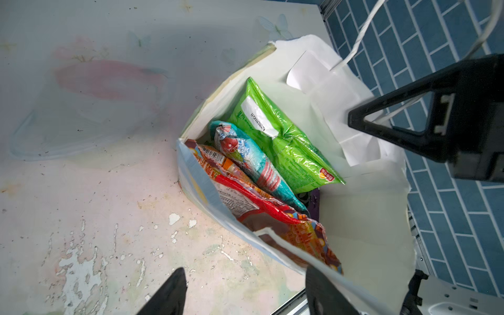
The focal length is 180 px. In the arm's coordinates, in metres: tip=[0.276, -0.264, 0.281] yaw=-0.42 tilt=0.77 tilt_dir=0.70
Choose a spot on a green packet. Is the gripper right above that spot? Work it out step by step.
Green packet: at (298, 160)
Spot straight below the gripper: (190, 226)
Offset right in the image ≈ 0.096 m
Offset up in the image ≈ 0.081 m
Image right, in the arm's axes = (cos(yaw), sin(yaw)) = (cos(-0.42), sin(-0.42)) = (0.913, -0.408)
Image up, in the arm's axes = (-sin(yaw), cos(yaw)) = (0.408, 0.913)
Move = offset right * image right + offset up * image up = 0.096 * (0.913, -0.408) + 0.081 * (0.408, 0.913) = (0.121, 0.035) m
Goal = tip + move = (0.276, -0.264) + (0.121, 0.035) = (0.397, -0.229) m
Length of the move = sqrt(0.121^2 + 0.035^2) = 0.126 m
Lined up (within 0.02 m)? 0.126 >= 0.02, so no
